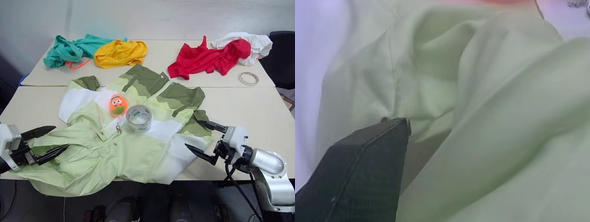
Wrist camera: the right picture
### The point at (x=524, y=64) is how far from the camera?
11.6 centimetres

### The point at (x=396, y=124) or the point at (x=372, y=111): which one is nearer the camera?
the point at (x=396, y=124)

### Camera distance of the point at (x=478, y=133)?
10.8 centimetres

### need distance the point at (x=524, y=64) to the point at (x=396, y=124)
4.3 centimetres

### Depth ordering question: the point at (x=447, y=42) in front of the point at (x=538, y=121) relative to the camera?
no

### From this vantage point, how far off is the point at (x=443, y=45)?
14.7 centimetres

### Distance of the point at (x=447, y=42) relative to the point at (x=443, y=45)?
0.2 centimetres

